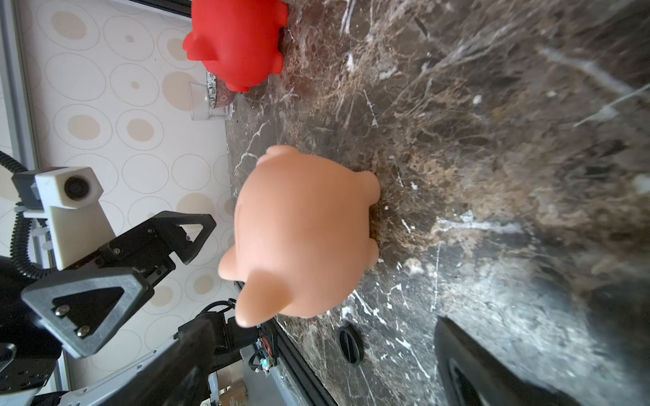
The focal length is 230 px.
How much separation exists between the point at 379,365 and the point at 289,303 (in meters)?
0.119

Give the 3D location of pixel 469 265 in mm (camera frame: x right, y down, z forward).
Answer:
(83, 34, 130)

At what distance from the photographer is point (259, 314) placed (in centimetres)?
13.0

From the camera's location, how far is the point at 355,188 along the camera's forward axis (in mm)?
160

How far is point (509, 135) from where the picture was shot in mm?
109

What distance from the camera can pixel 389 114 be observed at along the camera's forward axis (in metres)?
0.167

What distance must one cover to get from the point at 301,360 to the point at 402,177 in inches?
12.41

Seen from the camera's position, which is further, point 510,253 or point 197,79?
point 197,79

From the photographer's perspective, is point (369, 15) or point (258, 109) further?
point (258, 109)

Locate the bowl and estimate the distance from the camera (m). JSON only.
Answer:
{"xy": [221, 95], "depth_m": 0.447}

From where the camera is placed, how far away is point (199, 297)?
74.2 centimetres

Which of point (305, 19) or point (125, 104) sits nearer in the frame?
point (305, 19)

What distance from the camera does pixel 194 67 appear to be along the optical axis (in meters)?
0.691

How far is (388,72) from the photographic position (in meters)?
0.165

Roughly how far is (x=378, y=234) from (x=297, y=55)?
0.222 metres

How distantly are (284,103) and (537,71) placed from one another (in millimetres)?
273

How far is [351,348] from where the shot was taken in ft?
0.751

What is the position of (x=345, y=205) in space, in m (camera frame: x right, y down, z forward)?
(0.014, 0.002, 0.148)
